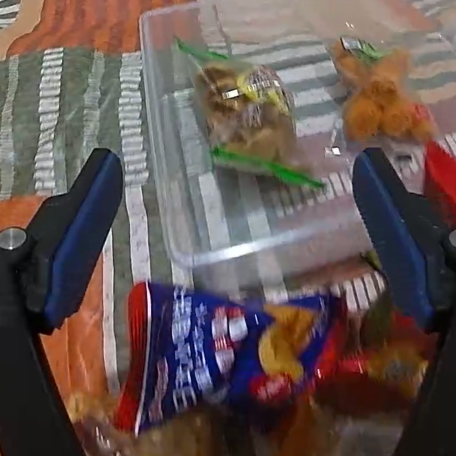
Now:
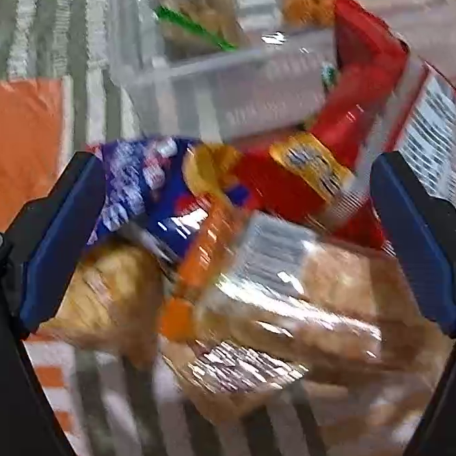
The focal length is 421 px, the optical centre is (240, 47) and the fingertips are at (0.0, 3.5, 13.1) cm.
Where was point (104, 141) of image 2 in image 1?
[150, 276]
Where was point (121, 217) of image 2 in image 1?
[190, 398]
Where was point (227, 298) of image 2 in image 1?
out of view
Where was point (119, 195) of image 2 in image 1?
[188, 375]
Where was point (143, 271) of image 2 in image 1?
[210, 452]
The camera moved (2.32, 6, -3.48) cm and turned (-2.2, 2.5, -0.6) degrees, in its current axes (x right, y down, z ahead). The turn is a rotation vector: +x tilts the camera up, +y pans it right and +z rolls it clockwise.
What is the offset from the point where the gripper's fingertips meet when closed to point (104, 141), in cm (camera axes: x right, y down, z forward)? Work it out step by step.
In image 1: (150, 276)
Lens distortion: too large to triangulate
Estimated depth ≈ 24.7 cm
Right of the camera ≈ -8.4 cm
Down from the camera ≈ 5.8 cm
From the fingertips = (right, down, depth) − fingertips = (-8.4, 5.8, 24.7) − (0.0, 3.5, 13.1) = (-8.4, 2.3, 11.6) cm
If I closed now, would that point be between the fingertips? no
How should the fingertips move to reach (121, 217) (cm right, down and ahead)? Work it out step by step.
In image 1: (190, 398)
Lens distortion: too large to triangulate
Estimated depth ≈ 15.5 cm
Right of the camera ≈ -4.8 cm
Down from the camera ≈ 6.8 cm
From the fingertips = (right, down, depth) − fingertips = (-4.8, 6.8, 15.5) − (0.0, 3.5, 13.1) = (-4.8, 3.3, 2.4) cm
If I closed now, would that point be between the fingertips? no
